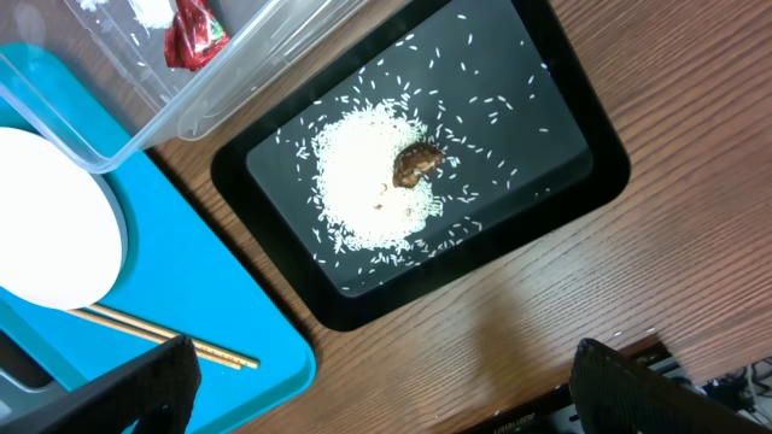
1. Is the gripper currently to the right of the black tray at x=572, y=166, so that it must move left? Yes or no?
no
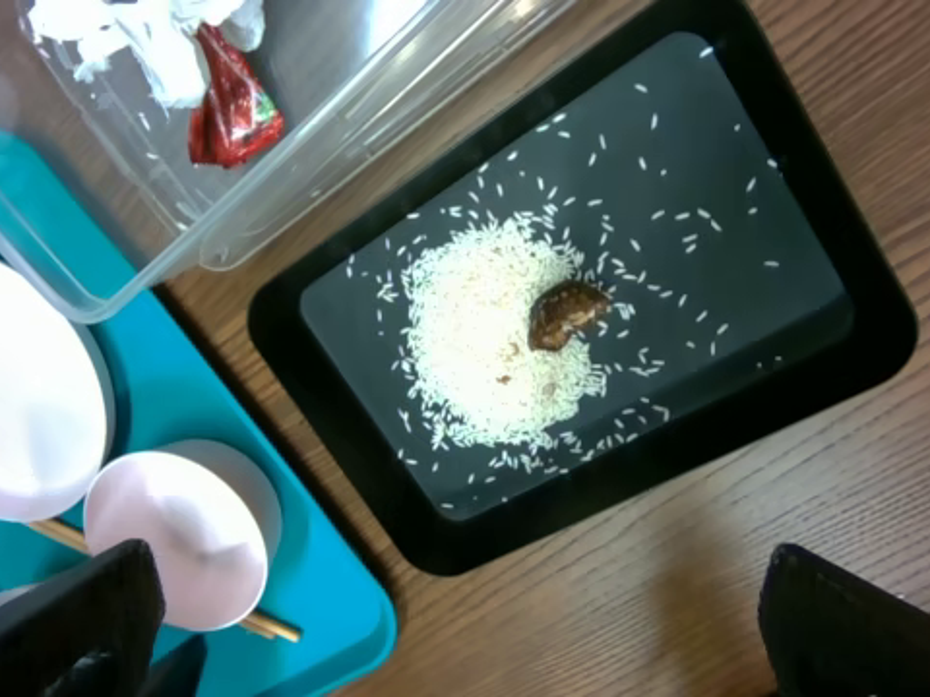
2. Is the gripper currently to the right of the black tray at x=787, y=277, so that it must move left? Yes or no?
no
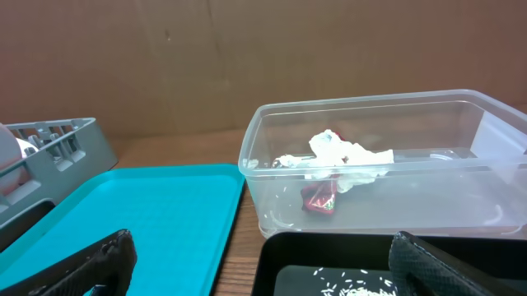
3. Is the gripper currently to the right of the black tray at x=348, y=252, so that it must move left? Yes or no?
no
